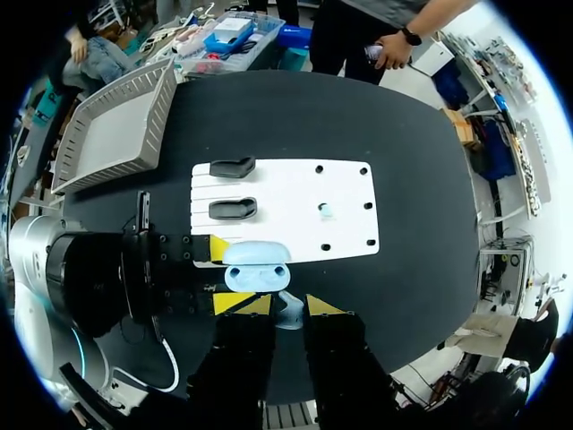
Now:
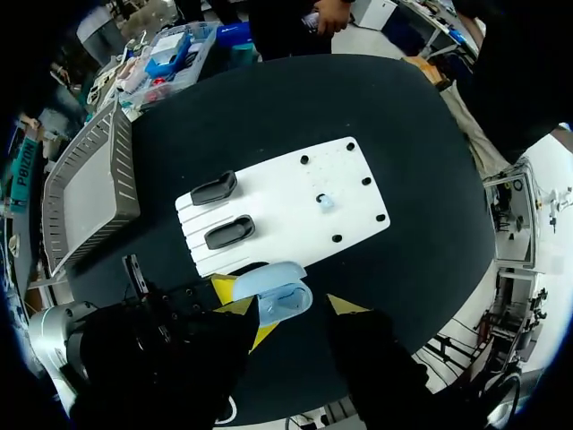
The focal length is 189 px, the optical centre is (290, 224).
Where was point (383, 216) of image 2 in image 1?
[374, 242]
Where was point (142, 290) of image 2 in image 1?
[144, 225]
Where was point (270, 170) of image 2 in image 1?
[286, 168]
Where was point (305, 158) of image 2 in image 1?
[320, 168]
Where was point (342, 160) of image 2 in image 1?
[352, 180]
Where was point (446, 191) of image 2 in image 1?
[440, 239]
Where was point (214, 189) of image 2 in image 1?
[232, 167]
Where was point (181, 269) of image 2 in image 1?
[176, 228]
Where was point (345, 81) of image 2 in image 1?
[378, 112]
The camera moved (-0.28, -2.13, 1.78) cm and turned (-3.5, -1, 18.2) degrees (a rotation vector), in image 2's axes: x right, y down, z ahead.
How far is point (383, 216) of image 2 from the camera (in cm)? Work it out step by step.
In image 1: (374, 242)
Lens distortion: too large to triangulate
Estimated depth ≈ 26.7 cm
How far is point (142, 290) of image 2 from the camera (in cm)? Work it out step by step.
In image 1: (144, 225)
Lens distortion: too large to triangulate
Estimated depth ≈ 10.5 cm
